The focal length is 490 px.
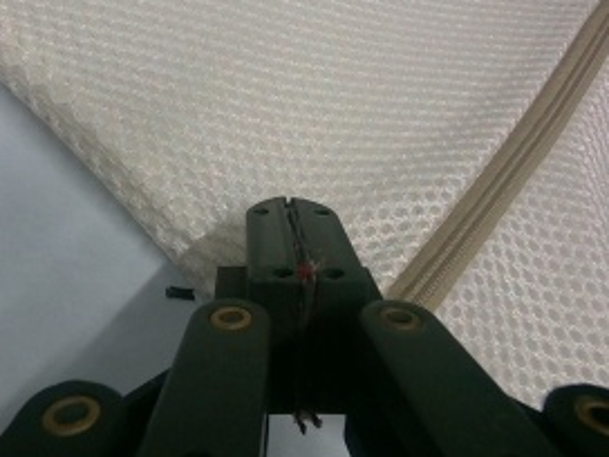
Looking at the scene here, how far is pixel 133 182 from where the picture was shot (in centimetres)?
10.4

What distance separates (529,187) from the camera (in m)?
0.153

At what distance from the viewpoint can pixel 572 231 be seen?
5.96 inches

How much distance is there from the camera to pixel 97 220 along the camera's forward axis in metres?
0.101

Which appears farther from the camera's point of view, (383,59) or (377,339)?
(383,59)

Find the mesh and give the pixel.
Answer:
(325, 92)

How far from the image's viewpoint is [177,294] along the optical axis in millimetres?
102

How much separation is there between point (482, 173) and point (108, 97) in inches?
4.09

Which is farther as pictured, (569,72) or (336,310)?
(569,72)

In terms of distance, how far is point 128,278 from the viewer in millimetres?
100

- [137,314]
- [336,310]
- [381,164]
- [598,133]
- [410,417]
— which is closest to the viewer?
[410,417]

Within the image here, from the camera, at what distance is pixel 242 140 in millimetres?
119

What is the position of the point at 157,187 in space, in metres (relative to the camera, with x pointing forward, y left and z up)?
(0.106, 0.033, 0.009)

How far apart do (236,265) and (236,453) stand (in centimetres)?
5.0

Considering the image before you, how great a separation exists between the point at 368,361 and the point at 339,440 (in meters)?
0.042

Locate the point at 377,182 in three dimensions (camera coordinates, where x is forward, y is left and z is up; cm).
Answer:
(13.0, -1.8, 1.2)

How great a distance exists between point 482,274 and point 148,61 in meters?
0.102

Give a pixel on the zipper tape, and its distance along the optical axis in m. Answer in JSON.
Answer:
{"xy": [529, 148], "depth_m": 0.158}

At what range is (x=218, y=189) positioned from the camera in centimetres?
11.2
